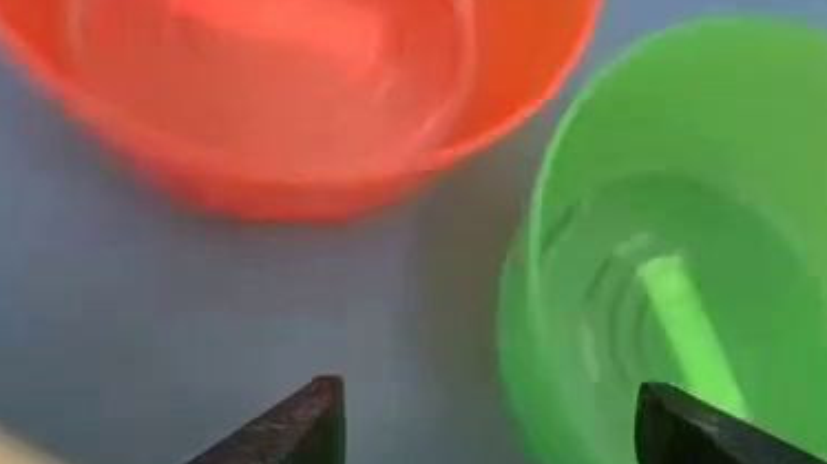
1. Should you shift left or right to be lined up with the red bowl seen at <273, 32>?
Left, no doubt.
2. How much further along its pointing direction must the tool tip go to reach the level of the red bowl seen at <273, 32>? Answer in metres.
About 0.072 m along the axis.
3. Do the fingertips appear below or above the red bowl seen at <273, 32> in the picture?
In the picture, the fingertips are below the red bowl seen at <273, 32>.
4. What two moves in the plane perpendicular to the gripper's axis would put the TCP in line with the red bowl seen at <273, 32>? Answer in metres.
You'd move 0.044 m left and 0.054 m up.
